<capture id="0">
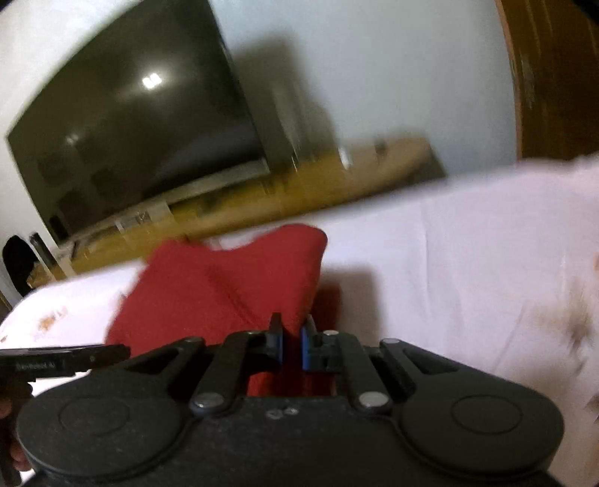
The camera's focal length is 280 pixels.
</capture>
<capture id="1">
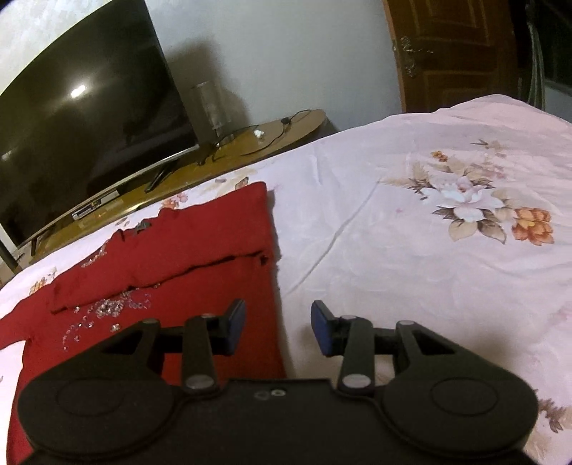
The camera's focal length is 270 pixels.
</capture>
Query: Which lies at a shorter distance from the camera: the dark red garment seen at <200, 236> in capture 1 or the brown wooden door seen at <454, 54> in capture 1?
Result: the dark red garment
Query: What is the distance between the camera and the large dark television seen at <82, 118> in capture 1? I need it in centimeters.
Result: 70.8 cm
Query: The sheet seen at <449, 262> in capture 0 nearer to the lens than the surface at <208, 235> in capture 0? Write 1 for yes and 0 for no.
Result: 1
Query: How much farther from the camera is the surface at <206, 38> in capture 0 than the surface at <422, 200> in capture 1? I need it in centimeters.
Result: 26.7 cm
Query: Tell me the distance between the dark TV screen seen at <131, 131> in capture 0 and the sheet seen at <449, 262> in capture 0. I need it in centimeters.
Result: 95.1 cm
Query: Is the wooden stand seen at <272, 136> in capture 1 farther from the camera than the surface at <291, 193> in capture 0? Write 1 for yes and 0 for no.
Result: 1
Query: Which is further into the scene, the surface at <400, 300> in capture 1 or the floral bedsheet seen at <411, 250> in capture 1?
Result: the floral bedsheet seen at <411, 250> in capture 1
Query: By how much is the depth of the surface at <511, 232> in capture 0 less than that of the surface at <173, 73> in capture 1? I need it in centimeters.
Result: 66.0 cm
